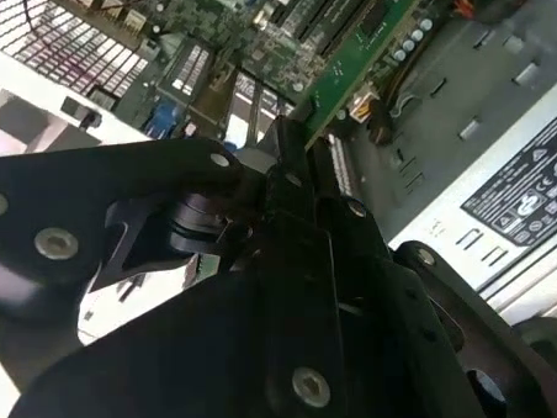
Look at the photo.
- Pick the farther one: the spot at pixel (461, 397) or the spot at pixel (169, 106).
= spot at pixel (169, 106)
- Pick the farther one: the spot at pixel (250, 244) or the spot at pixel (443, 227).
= spot at pixel (443, 227)
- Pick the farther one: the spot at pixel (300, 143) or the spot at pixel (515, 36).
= spot at pixel (515, 36)
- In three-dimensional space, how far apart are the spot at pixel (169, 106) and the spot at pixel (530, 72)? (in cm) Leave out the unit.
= 18.8
